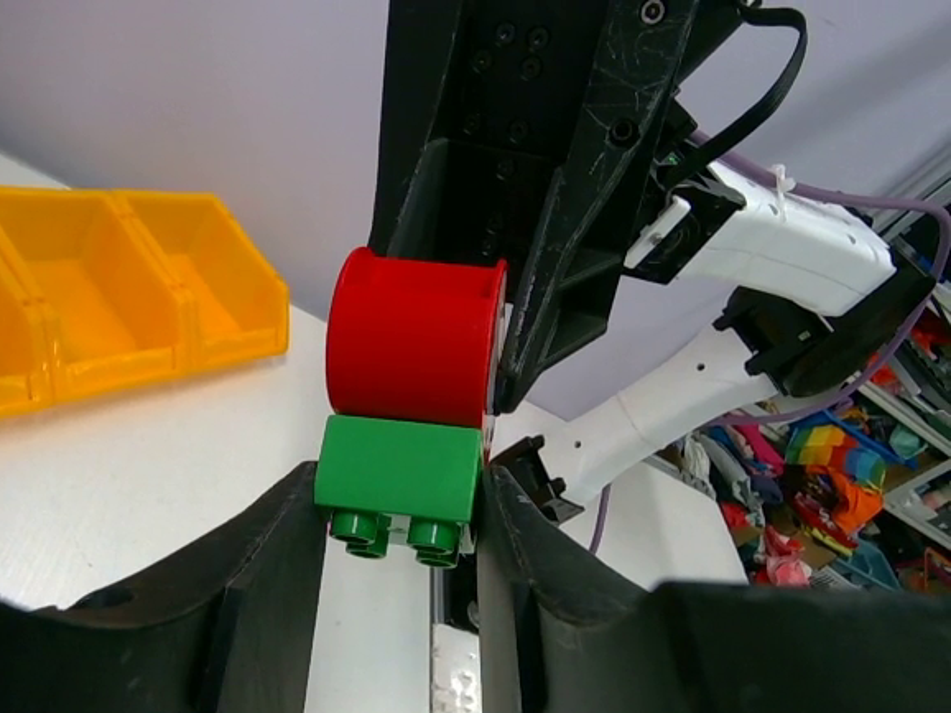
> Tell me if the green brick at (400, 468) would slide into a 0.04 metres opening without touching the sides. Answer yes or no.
Yes.
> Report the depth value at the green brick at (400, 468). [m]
0.126 metres.
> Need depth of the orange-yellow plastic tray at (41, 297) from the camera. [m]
0.457 metres.
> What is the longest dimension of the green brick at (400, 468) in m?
0.031 metres.
